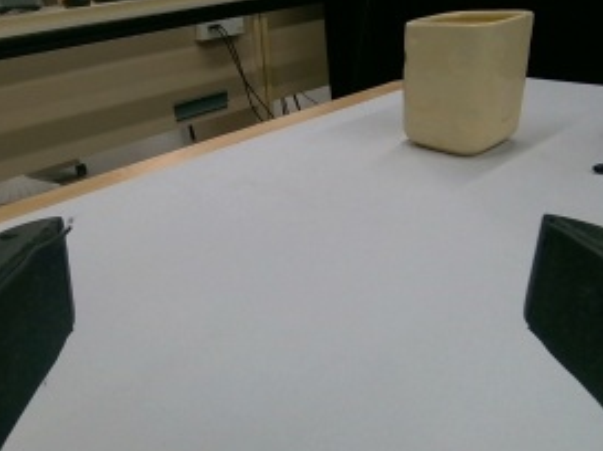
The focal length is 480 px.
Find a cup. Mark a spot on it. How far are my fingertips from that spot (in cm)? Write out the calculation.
Where the fingertips would meet: pixel (287, 238), depth ≈ 11.4 cm
Cup: pixel (467, 45), depth ≈ 37.1 cm
Forward = object depth - fingertip depth = 37.1 - 11.4 = 25.7 cm
Right of the fingertips ≈ 16.2 cm
Down from the fingertips ≈ -13.3 cm
Distance = √(forward² + right² + down²) = √(25.7² + 16.2² + (-13.3)²) = 33.2 cm
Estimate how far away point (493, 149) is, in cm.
42.5
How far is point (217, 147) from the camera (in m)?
0.580
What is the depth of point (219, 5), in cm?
123.3
